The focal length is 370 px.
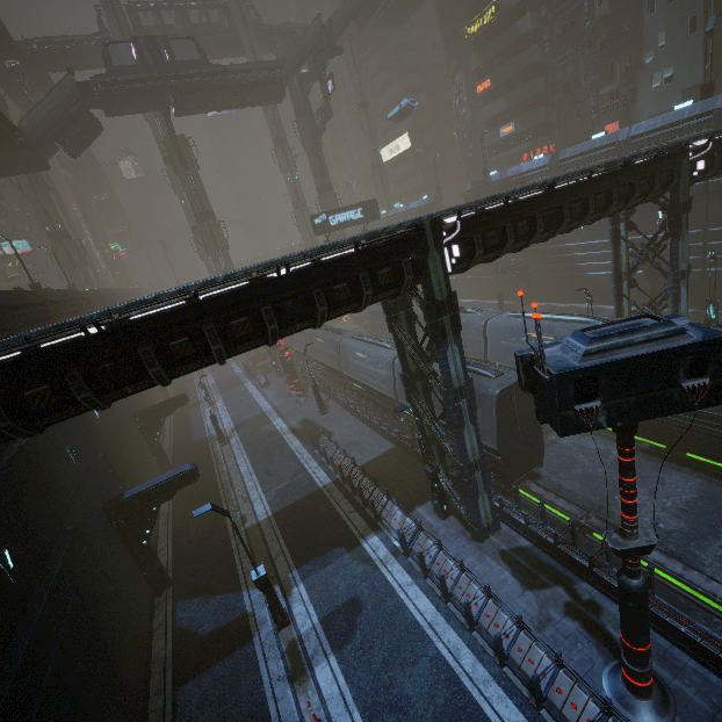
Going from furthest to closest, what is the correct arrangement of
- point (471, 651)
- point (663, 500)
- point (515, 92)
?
point (515, 92) → point (663, 500) → point (471, 651)

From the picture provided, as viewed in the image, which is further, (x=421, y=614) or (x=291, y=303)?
(x=421, y=614)

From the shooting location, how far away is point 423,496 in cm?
1759

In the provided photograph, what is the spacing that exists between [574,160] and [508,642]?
3640 centimetres

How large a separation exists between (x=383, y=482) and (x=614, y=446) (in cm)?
1183

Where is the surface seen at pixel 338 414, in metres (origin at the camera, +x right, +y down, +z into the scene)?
(-1.71, 4.09, 28.19)

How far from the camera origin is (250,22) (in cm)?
5078

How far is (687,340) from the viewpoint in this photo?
5777 millimetres

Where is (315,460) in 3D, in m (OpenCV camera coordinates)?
(-2.85, 6.18, 23.13)

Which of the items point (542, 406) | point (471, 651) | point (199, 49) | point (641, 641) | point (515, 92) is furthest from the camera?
point (515, 92)

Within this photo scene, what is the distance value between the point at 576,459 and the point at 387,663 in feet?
43.1

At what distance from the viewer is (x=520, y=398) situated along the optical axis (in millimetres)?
15968

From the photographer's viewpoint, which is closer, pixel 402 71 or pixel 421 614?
pixel 421 614

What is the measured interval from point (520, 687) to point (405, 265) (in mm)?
11681

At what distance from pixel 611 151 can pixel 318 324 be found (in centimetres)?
3322

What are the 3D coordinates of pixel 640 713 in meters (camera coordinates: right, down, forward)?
(6.56, 8.28, 8.73)

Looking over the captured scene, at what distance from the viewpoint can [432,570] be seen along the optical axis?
13461 mm

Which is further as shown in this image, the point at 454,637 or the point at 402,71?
the point at 402,71

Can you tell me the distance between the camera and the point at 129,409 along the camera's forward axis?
1004 inches

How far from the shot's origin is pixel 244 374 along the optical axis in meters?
45.9

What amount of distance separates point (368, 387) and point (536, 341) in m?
11.4

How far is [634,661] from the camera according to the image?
8.54 m

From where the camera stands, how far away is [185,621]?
48.2 ft
